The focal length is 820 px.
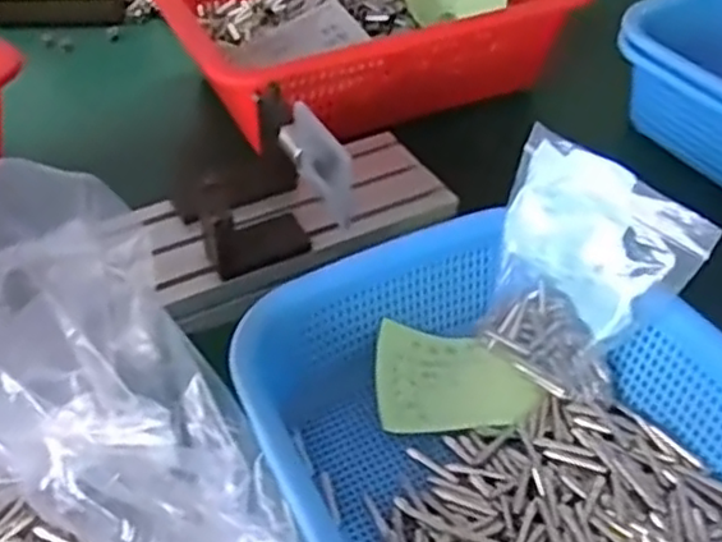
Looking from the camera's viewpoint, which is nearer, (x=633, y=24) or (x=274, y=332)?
(x=274, y=332)

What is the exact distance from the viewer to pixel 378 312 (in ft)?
1.443

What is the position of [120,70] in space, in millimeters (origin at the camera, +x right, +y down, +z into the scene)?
(-217, -181, 724)

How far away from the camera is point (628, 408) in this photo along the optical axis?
0.427m

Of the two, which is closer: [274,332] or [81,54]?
[274,332]

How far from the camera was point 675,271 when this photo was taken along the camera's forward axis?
1.220ft

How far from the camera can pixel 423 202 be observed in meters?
0.524

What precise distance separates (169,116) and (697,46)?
447mm

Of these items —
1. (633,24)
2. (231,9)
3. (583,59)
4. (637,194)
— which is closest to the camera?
(637,194)

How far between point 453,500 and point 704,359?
13.6 centimetres

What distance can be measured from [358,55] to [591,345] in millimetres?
252

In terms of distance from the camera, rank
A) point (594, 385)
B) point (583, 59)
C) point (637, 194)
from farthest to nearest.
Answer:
point (583, 59) → point (594, 385) → point (637, 194)

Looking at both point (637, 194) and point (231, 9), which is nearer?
point (637, 194)

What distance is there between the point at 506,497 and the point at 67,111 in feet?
1.733

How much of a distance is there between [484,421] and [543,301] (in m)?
0.077

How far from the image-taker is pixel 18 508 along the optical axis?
14.85 inches

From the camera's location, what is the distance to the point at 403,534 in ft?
1.242

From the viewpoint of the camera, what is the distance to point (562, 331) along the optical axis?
1.427 ft

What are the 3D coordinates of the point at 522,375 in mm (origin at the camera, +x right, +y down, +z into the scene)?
(86, 55, 442)

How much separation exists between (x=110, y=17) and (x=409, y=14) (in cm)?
29.1

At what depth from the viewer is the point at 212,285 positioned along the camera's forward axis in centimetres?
46.6

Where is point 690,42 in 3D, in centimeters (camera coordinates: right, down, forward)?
(25.9, -18.0, 64.1)

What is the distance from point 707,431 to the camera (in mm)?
399
